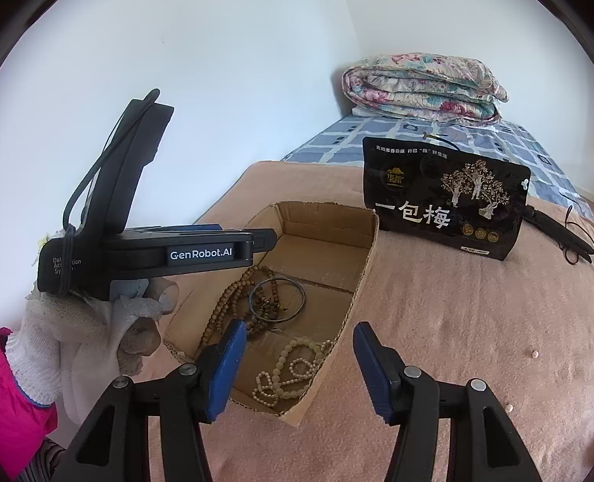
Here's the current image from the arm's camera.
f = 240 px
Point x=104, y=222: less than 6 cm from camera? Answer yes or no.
No.

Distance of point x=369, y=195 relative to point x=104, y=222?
~31.7 cm.

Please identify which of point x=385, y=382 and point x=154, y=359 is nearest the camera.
Point x=385, y=382.

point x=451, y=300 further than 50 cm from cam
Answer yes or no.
No.

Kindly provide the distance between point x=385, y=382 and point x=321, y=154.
~67.6 cm.

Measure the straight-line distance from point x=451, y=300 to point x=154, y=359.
~39.9 cm.

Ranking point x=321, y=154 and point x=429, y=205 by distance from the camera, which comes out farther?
Point x=321, y=154.

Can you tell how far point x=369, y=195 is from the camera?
~33.1 cm.

